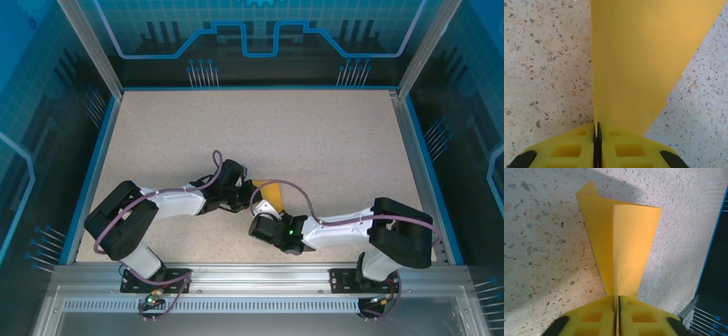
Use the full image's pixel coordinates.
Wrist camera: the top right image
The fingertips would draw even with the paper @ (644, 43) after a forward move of 5.0 cm.
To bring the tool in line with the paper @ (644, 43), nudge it right.
